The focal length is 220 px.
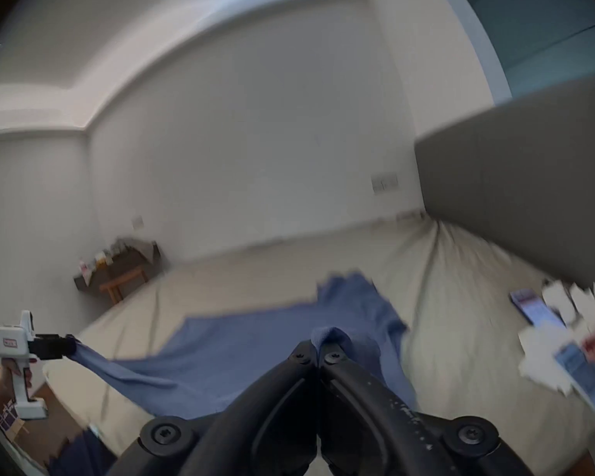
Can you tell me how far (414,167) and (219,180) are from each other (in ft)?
4.595

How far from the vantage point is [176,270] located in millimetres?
1547

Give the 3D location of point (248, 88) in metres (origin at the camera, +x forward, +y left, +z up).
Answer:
(1.366, 0.388, 1.094)

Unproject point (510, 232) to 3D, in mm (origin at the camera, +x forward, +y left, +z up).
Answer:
(481, -678, 26)

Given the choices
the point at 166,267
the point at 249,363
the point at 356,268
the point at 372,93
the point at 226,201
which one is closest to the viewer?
the point at 249,363

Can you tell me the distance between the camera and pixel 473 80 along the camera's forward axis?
50.6 centimetres

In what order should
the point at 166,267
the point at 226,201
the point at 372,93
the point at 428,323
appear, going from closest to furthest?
the point at 428,323 < the point at 372,93 < the point at 226,201 < the point at 166,267

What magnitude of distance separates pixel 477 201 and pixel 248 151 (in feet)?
4.652

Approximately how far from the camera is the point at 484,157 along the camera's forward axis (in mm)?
539

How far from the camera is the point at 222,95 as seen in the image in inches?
55.43

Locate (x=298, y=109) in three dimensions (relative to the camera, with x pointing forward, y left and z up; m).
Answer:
(1.352, 0.009, 0.881)

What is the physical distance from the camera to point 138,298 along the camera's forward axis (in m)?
1.113

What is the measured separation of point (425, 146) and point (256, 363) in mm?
1304

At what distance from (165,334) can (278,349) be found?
0.454 meters

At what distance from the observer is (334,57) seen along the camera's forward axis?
3.964 ft

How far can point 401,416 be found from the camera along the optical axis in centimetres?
4.7

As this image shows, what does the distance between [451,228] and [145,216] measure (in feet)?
7.755

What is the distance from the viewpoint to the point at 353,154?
136.9 centimetres

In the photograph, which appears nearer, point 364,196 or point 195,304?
point 195,304

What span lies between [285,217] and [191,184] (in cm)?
82.3

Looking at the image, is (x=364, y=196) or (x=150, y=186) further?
(x=150, y=186)

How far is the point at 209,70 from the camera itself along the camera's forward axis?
1.366 meters

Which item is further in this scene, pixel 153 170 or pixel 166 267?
pixel 166 267
